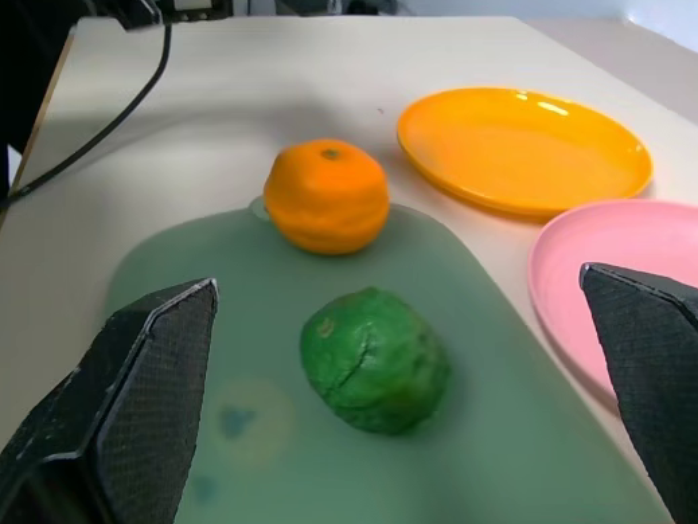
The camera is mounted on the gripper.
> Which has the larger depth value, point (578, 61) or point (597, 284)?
point (578, 61)
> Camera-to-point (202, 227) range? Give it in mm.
353
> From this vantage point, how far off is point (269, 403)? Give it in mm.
255
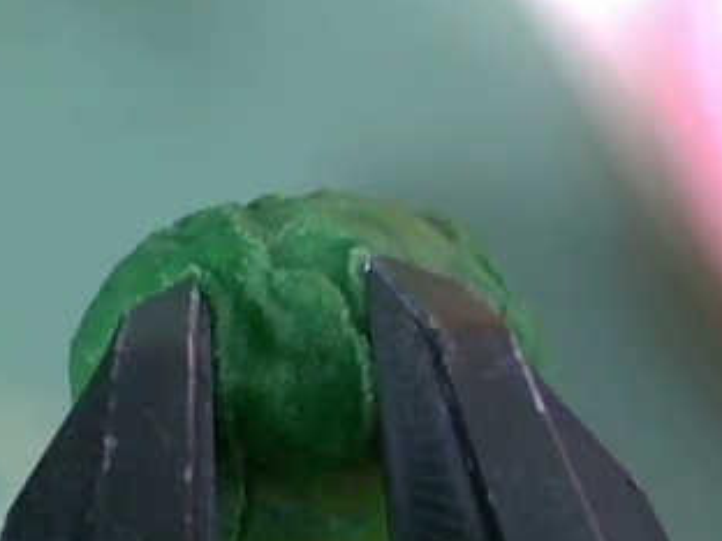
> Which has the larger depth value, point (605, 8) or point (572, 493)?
point (605, 8)
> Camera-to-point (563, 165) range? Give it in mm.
214
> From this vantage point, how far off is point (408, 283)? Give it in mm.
91
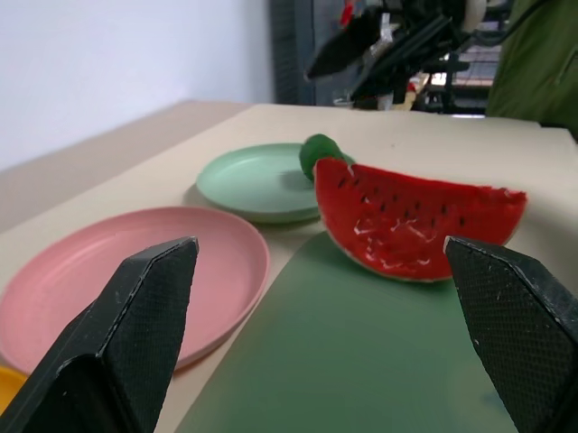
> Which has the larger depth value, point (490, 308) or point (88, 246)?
point (88, 246)
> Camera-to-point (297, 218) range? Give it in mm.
357
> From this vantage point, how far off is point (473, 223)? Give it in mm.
250
